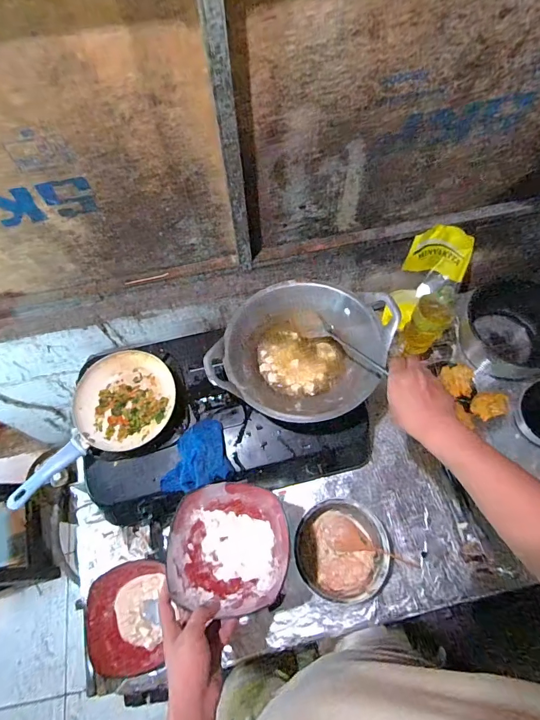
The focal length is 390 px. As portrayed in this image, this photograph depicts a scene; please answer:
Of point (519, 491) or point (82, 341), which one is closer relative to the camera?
point (519, 491)

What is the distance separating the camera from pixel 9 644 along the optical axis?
52.20 inches

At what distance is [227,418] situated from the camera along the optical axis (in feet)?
2.647

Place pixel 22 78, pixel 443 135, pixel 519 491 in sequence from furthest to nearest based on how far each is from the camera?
pixel 443 135, pixel 22 78, pixel 519 491

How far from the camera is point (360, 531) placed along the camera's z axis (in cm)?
79.7

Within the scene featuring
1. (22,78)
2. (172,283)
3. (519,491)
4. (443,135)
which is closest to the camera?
(519,491)

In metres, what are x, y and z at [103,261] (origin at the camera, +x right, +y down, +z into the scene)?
(-0.367, -0.217, 0.849)

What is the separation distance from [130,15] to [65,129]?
0.194 metres

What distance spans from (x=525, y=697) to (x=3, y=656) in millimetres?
1696

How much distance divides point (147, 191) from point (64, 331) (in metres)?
0.428

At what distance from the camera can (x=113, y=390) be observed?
2.644ft

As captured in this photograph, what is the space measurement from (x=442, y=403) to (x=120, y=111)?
2.077 ft

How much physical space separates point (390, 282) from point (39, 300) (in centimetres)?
85.9

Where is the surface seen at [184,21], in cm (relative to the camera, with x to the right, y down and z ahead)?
(-11.2, -44.4, 50.7)

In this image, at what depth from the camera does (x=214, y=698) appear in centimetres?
46.5

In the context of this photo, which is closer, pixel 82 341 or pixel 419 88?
pixel 419 88

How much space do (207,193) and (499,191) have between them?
670 millimetres

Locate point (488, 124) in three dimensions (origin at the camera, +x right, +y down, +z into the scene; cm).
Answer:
(41.0, -44.1, 72.4)

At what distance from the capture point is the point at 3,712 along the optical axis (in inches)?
50.13

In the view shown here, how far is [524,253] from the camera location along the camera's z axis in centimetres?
97.6

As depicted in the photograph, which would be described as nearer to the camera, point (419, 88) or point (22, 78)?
point (22, 78)

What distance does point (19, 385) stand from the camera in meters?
1.112

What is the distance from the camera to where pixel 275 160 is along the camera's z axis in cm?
71.6
